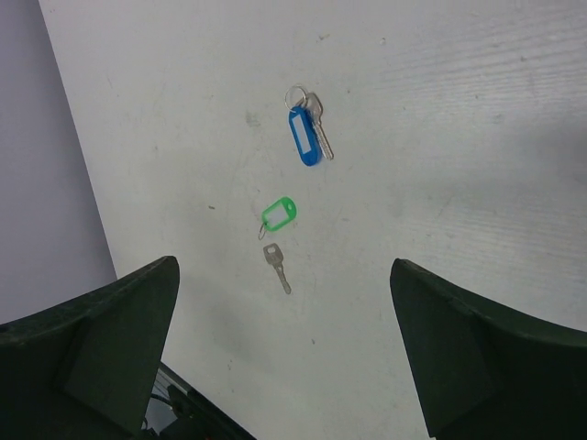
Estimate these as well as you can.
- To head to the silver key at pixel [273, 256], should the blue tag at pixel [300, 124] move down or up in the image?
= down
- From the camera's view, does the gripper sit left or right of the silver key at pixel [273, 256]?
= right
